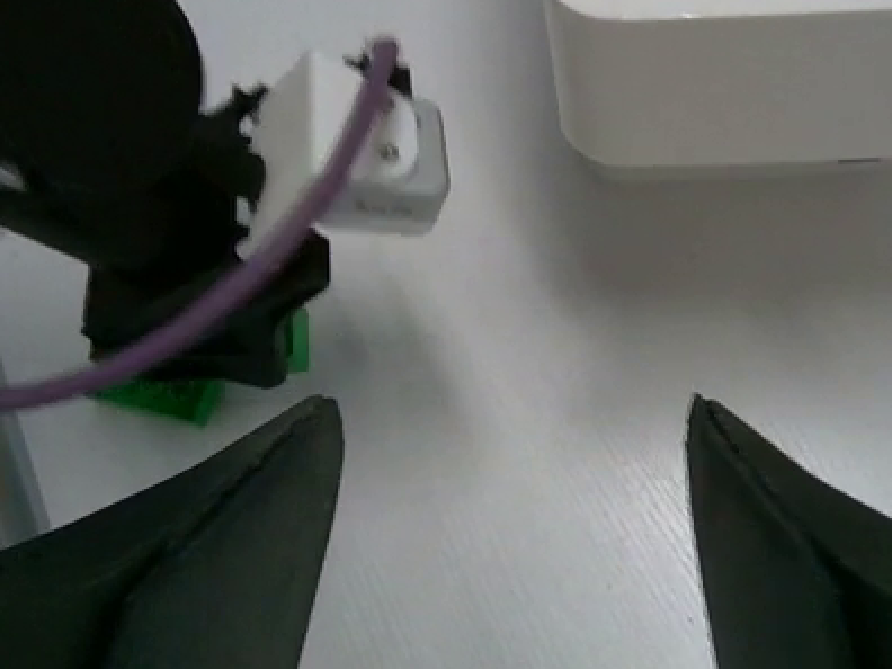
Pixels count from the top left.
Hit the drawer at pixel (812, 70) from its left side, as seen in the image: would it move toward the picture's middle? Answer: No.
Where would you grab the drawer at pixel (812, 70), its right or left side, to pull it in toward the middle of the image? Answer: Left.
